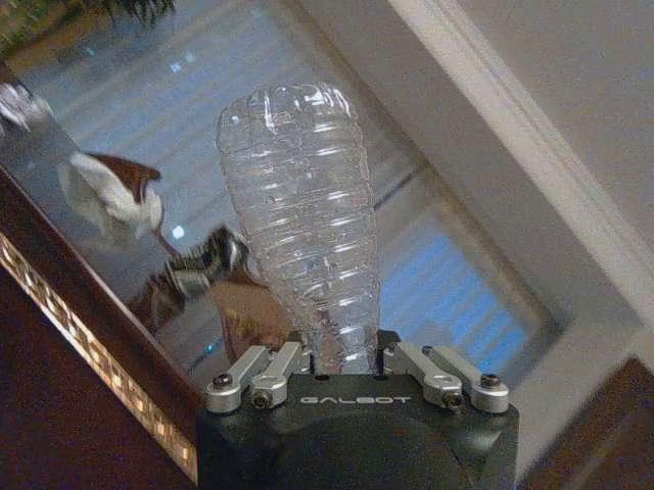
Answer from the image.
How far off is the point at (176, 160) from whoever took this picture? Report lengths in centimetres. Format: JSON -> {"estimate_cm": 234}
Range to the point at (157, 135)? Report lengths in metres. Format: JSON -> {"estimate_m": 2.33}
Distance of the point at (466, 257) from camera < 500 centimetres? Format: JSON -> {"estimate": true}
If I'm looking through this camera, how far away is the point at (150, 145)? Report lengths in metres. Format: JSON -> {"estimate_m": 2.32}
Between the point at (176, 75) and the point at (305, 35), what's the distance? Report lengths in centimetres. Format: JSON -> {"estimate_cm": 85}
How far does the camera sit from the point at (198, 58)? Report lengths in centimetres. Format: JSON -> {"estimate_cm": 238}
